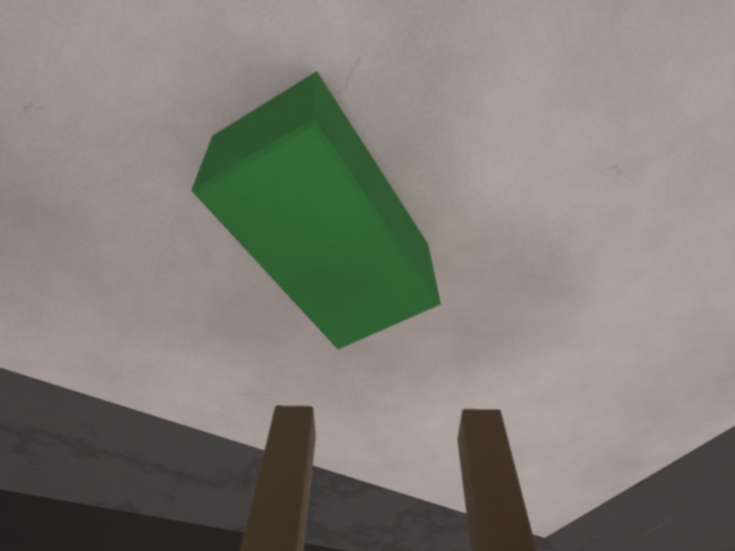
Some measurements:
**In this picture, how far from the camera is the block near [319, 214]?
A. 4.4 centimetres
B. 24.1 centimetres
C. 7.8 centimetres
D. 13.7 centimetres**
D

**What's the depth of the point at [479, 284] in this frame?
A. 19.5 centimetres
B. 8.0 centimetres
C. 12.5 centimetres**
A

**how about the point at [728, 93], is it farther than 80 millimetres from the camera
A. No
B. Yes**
B

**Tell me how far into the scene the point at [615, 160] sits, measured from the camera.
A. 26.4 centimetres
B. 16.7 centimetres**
B

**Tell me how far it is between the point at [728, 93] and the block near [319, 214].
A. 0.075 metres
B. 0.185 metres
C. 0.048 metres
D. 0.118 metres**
D

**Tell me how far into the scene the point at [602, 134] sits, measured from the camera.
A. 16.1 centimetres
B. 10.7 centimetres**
A

